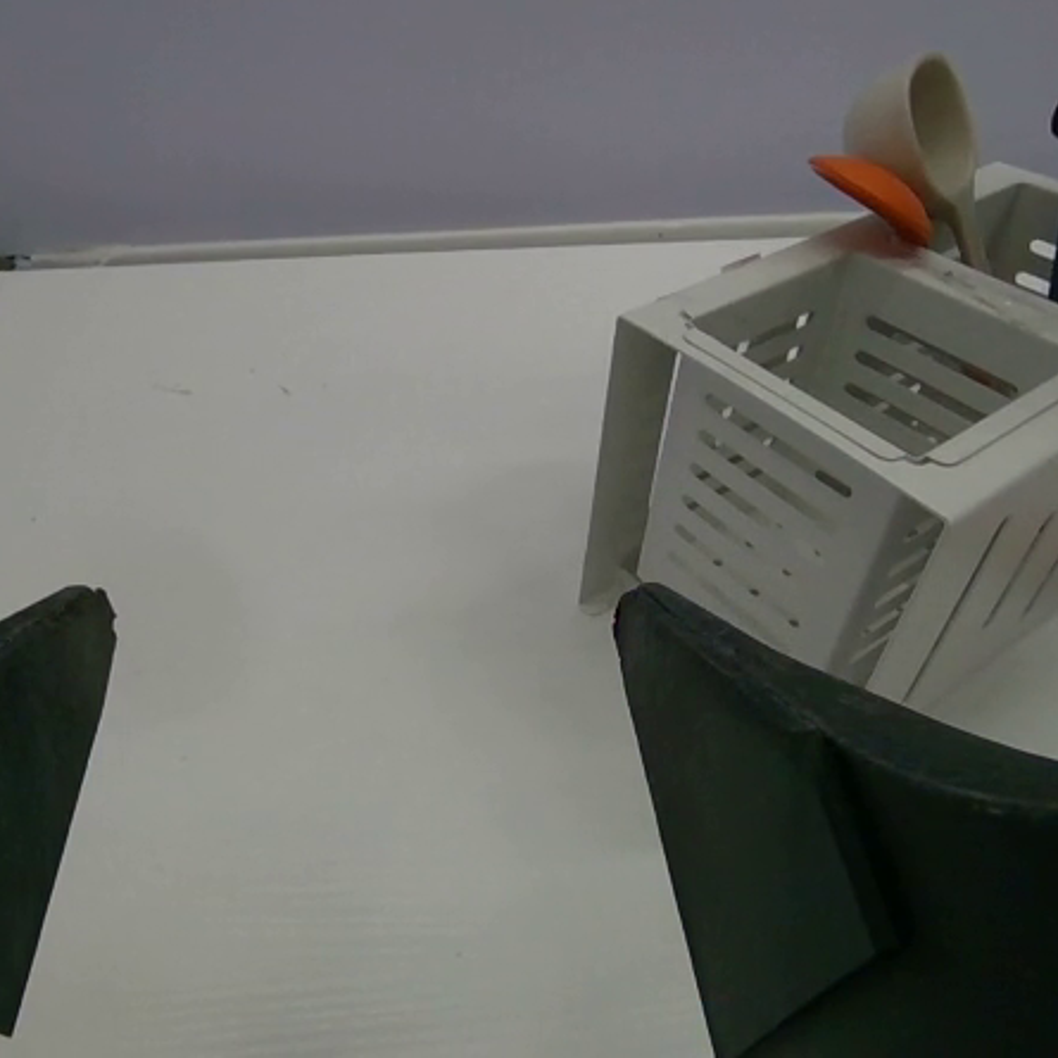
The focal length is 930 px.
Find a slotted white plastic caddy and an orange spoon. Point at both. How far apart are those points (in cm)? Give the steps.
Slotted white plastic caddy: pixel (880, 452), depth ~ 21.9 cm
Orange spoon: pixel (859, 179), depth ~ 27.4 cm
Gap across the image ~ 8.7 cm
Depth gap = 27.4 - 21.9 = 5.5 cm
Distance = sqrt(gap across the image**2 + depth gap**2) = sqrt(8.7**2 + 5.5**2) = 10.3 cm
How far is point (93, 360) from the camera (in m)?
0.491
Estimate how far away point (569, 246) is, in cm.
60.9
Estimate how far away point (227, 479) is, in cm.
41.9
